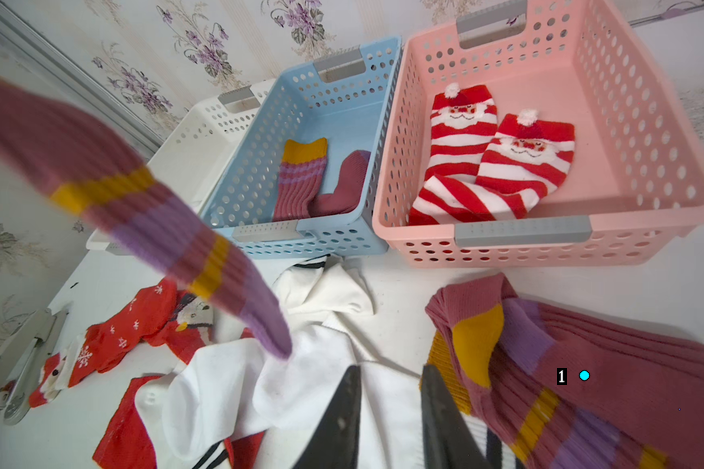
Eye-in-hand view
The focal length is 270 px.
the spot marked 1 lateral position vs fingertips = right: 0.12 metres
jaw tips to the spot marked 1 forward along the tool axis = 0.05 metres
